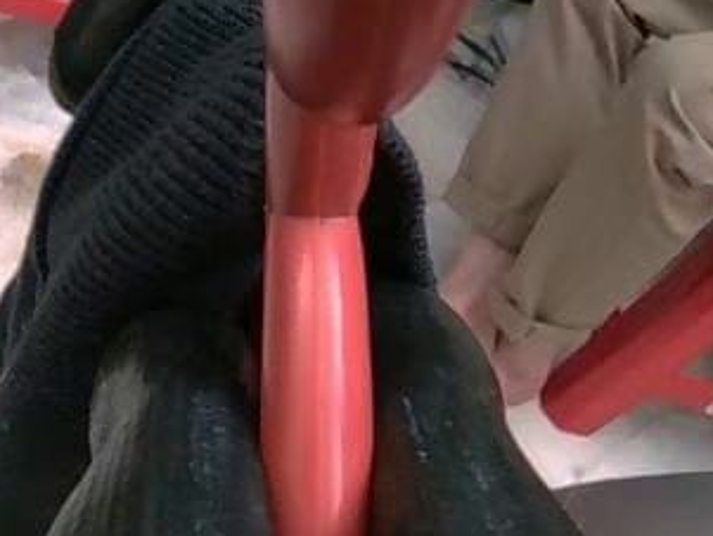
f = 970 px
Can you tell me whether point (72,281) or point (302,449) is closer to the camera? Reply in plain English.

Point (302,449) is closest.

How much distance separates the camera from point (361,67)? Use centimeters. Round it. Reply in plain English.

About 6 centimeters.

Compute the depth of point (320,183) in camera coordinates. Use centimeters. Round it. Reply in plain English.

Approximately 7 centimeters.

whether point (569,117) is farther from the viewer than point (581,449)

nope

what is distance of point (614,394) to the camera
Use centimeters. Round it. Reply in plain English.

111 centimeters or so.

